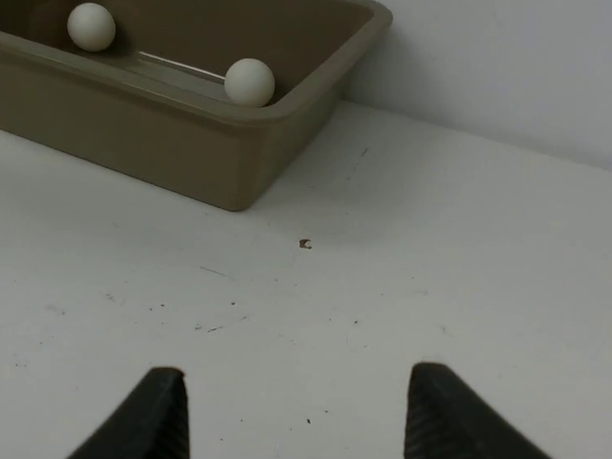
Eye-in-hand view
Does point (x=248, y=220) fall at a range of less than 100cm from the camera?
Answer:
yes
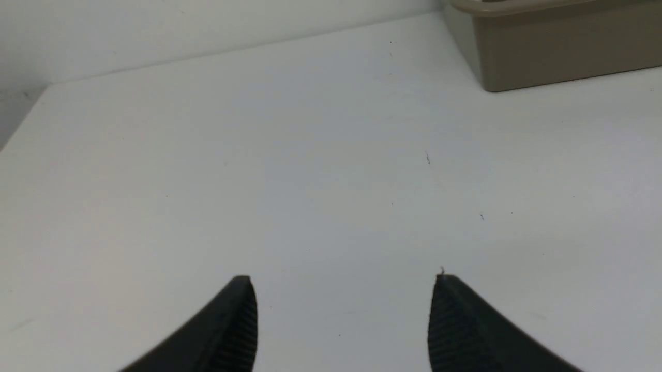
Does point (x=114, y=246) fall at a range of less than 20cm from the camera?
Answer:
no
